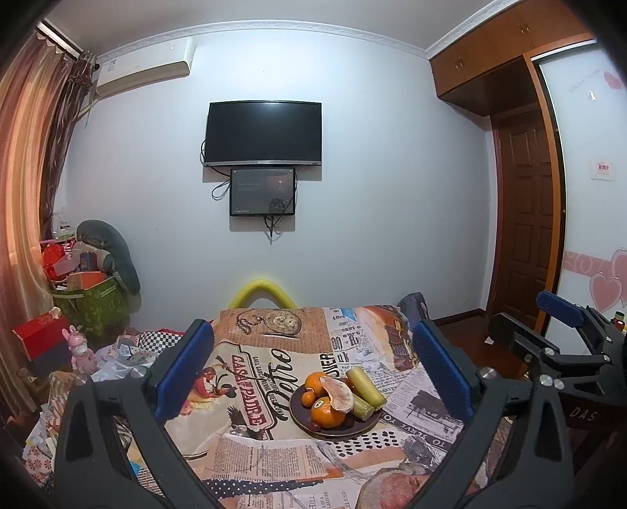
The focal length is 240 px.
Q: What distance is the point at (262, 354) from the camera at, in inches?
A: I'd say 24.8 in.
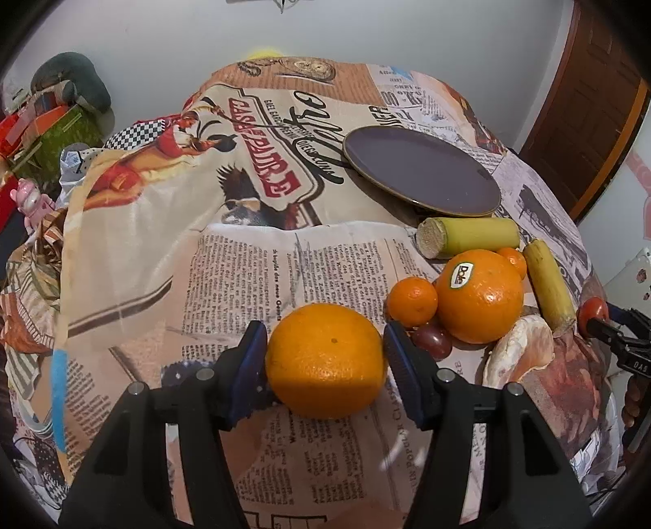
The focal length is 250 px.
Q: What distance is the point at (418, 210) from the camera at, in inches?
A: I'd say 9.1 in.
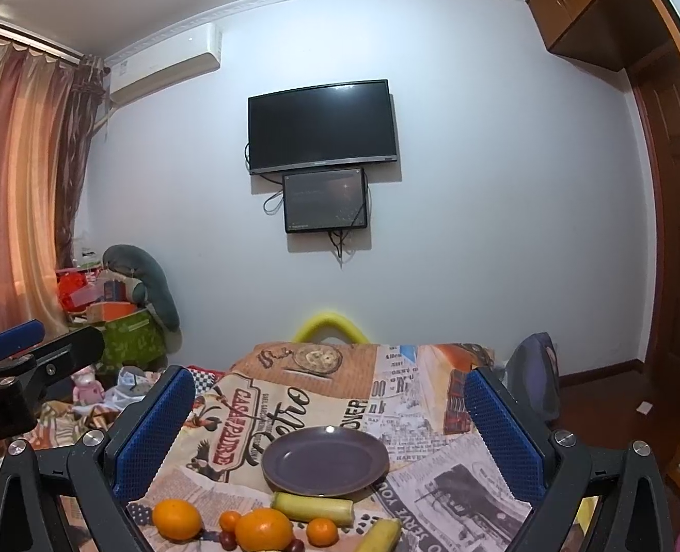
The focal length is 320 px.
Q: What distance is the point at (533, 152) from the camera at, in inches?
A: I'd say 54.1 in.
